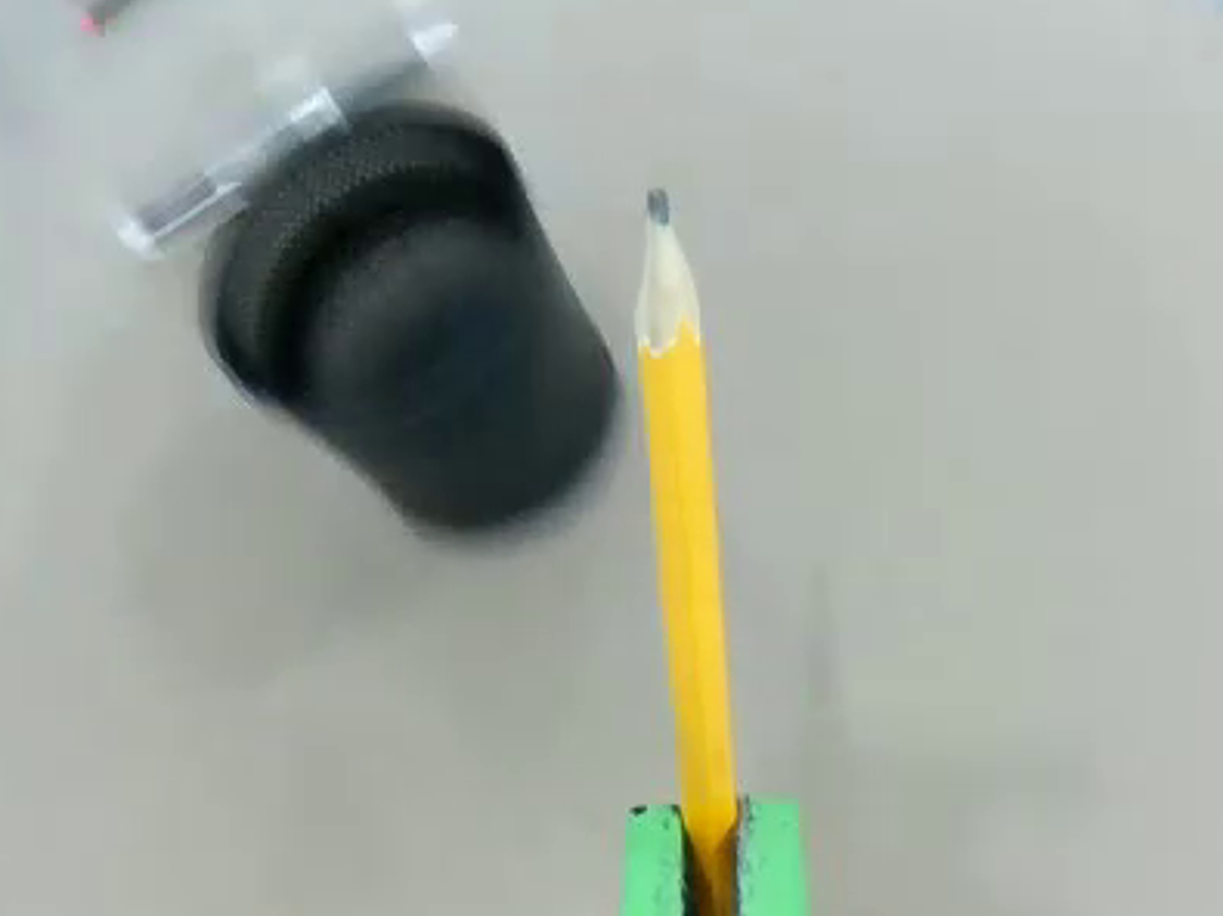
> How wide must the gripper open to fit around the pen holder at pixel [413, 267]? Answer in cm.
Best guess: 7.6 centimeters.
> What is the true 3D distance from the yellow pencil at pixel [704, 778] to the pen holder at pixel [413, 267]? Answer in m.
They're about 0.204 meters apart.
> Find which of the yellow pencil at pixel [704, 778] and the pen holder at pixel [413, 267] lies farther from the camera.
The pen holder is deeper.
